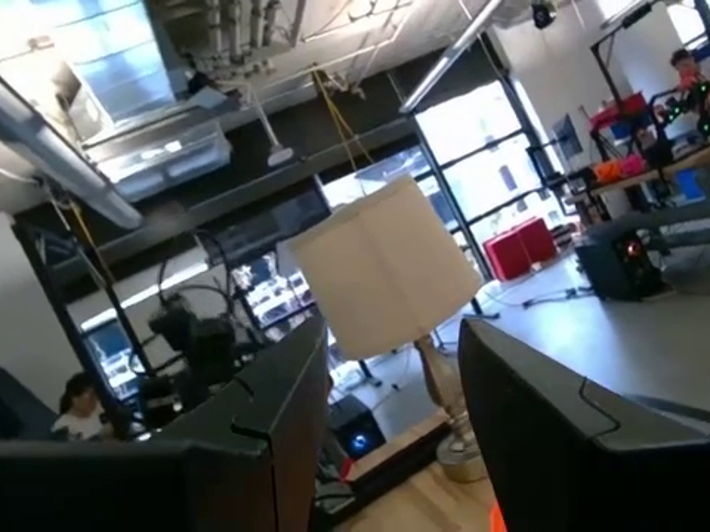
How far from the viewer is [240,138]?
478.5cm

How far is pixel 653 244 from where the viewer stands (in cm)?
375.5

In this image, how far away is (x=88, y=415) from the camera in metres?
2.441

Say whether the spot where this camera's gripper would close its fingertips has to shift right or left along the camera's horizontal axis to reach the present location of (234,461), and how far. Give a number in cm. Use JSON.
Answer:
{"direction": "left", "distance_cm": 2.4}

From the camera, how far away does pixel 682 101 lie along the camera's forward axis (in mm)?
3521

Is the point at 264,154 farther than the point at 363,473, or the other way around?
the point at 264,154

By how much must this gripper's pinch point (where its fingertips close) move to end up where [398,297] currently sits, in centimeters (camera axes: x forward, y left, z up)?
(56.0, -4.9, -2.6)

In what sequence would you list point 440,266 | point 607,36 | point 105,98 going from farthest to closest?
point 607,36 > point 105,98 > point 440,266

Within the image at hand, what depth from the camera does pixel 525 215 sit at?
5155 millimetres

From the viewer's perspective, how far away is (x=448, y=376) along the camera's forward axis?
777 millimetres

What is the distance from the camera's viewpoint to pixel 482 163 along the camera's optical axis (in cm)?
512.9

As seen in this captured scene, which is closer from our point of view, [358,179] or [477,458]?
[477,458]

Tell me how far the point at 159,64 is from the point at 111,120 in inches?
24.85

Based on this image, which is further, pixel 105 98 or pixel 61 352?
pixel 61 352

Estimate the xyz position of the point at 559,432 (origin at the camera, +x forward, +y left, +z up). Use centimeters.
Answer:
(6.3, -2.7, -2.2)

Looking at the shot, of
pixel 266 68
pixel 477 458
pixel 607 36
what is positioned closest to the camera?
pixel 477 458

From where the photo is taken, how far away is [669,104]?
3.678 metres

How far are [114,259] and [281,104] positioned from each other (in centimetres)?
220.9

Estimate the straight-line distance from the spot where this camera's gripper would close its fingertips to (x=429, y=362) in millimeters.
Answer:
686

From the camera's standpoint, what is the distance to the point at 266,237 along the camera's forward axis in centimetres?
479.3

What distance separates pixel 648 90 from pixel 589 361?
2510 mm

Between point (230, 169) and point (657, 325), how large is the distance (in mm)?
3860

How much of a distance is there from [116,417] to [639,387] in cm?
255.7

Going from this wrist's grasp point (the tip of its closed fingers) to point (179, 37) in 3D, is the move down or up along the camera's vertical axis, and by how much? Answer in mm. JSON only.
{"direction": "up", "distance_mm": 1478}

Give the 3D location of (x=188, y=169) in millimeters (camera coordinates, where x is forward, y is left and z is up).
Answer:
(4398, 1519, 887)

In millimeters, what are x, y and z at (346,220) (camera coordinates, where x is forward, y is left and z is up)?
(679, 11, 64)

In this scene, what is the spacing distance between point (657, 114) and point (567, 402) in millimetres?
4529
